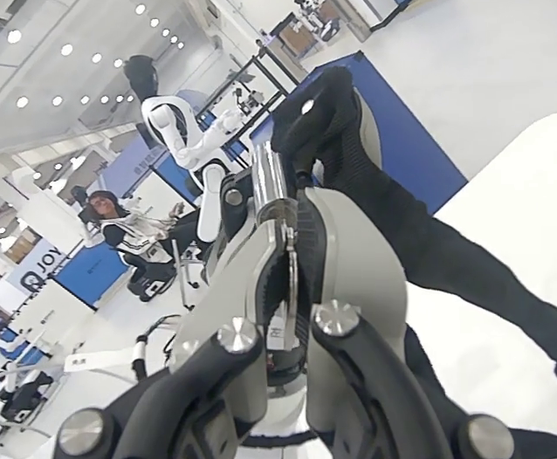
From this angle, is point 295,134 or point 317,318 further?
point 295,134

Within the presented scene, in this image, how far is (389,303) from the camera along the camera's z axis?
102 millimetres

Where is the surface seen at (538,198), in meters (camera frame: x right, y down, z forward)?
(0.342, -0.039, 0.541)

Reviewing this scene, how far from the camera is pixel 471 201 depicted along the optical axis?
64.3 cm

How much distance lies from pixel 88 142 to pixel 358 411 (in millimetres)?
6502

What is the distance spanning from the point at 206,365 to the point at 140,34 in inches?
272.29

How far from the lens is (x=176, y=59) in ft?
19.917

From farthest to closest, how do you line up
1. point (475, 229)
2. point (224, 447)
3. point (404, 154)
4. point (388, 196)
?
1. point (404, 154)
2. point (475, 229)
3. point (388, 196)
4. point (224, 447)

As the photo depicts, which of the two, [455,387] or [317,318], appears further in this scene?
[455,387]

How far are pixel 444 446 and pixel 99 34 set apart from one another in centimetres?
679.9

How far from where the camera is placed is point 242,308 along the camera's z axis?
9.9 centimetres

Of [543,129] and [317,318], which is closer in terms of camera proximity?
[317,318]

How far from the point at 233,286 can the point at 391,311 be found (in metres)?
0.039

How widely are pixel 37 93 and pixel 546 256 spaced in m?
6.567

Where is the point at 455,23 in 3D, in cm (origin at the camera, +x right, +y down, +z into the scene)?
(157.1, -178.3, 359.2)

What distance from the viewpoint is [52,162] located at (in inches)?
230.36

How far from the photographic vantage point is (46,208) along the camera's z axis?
5600mm

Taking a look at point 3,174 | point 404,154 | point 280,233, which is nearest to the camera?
point 280,233

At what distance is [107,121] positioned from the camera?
6.229m

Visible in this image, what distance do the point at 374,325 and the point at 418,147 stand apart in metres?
1.239

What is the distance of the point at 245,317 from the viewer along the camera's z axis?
9.8cm

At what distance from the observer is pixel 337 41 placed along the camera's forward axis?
5.646 metres

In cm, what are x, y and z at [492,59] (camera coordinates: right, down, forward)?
(134.4, -104.3, 255.1)
